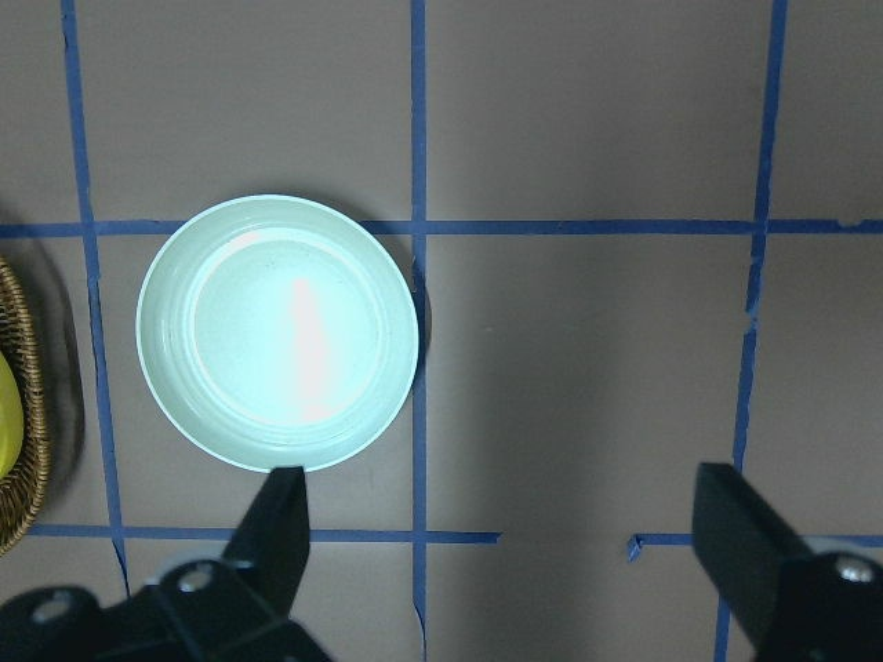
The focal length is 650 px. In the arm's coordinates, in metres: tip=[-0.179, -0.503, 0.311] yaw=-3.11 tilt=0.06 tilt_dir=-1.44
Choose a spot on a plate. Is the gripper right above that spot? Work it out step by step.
Plate: pixel (278, 320)
Spot straight below the gripper: (481, 317)
Error right in the image ≈ -0.147 m
Error up in the image ≈ 0.002 m
Image right, in the arm's axes = (cos(yaw), sin(yaw)) = (cos(-3.11), sin(-3.11)) = (-1.000, -0.032)
Image up, in the arm's axes = (-sin(yaw), cos(yaw)) = (0.032, -1.000)
Move = error right · image right + error up · image up = -0.147 · (-1.000, -0.032) + 0.002 · (0.032, -1.000) = (0.147, 0.003) m
New position = tip + move = (-0.179, -0.503) + (0.147, 0.003) = (-0.032, -0.500) m
Distance to move = √(0.147² + 0.003²) = 0.147 m
Lined up (within 0.02 m)? 0.147 ≥ 0.02, so no
